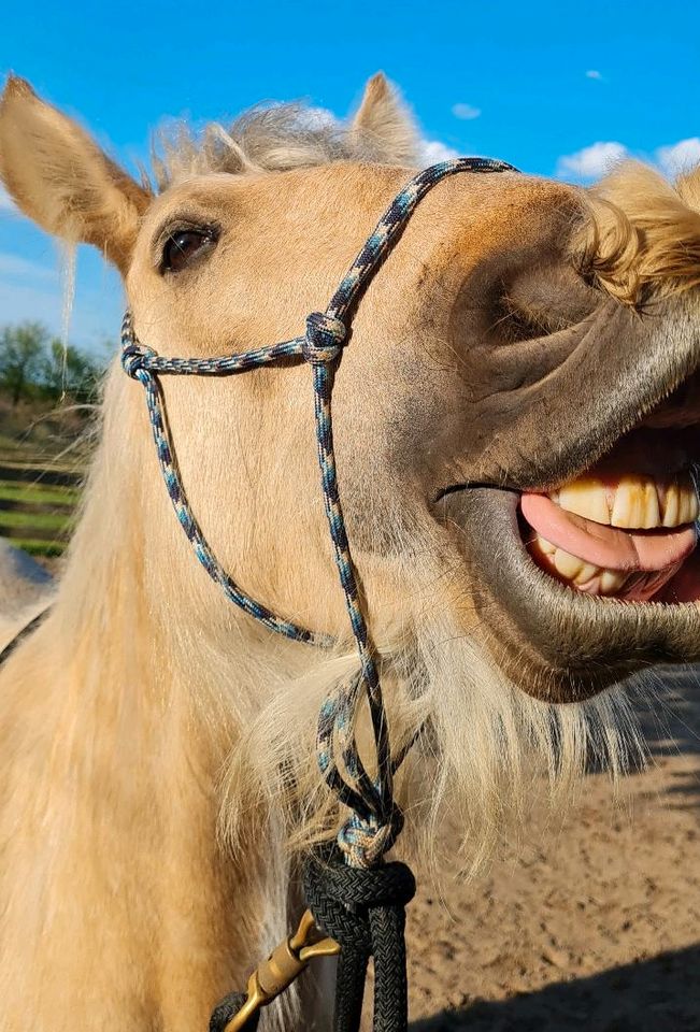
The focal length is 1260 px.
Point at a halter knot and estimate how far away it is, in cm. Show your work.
Pixel: (369, 837)
Edge pixels: (344, 854), (402, 816)
Size in the image = sqrt((402 - 344)^2 + (854 - 816)^2) = 69 px
Actual size ≈ 4.0 cm
Distance from the camera = focal length * actual size / size in the image = 1260 * 4.0 / 69 = 73.0 cm
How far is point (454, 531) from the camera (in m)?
0.663
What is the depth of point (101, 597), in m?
0.826
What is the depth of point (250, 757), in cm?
75.6
